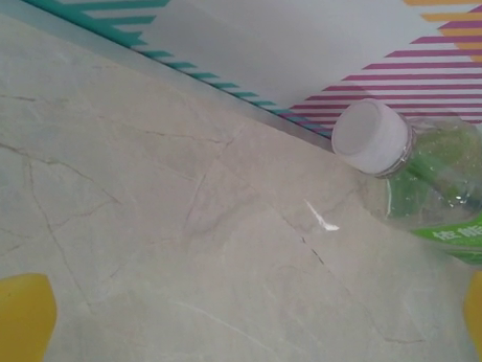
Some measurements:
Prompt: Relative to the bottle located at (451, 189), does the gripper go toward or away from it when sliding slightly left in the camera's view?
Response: away from

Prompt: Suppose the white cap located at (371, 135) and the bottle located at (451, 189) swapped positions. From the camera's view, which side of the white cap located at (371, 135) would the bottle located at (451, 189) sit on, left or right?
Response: left

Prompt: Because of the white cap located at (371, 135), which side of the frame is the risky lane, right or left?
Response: right

